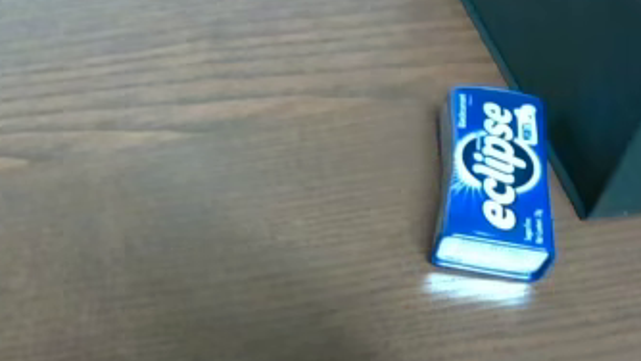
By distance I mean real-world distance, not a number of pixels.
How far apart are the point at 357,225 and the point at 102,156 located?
0.12m

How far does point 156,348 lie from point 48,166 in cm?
10.6

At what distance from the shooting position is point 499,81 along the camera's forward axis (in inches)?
12.02

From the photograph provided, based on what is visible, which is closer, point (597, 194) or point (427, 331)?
point (427, 331)

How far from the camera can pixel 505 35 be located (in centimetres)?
30.8

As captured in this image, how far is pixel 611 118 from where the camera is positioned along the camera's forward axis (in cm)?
22.9

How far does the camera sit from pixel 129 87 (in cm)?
30.1

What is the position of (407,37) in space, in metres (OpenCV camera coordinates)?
(0.043, -0.072, 0.328)

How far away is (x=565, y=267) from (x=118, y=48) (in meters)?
0.23

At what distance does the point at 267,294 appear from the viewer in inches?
8.88

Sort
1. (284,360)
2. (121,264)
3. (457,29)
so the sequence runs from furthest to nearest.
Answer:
(457,29) → (121,264) → (284,360)

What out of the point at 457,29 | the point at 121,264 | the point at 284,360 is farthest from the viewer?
the point at 457,29

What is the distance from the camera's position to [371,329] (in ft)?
0.71

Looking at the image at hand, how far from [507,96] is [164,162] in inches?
5.72

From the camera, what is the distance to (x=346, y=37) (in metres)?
0.33

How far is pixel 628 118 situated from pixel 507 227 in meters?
0.05

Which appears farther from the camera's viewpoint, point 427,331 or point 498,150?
point 498,150

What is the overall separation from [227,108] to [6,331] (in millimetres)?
138

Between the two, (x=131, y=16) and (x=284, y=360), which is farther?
(x=131, y=16)

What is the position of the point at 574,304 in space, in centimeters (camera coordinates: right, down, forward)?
(8.9, 4.4, 22.7)

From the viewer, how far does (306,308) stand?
222 millimetres

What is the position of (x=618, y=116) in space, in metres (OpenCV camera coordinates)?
(0.100, -0.021, 0.225)

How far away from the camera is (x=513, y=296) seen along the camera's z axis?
0.23 m
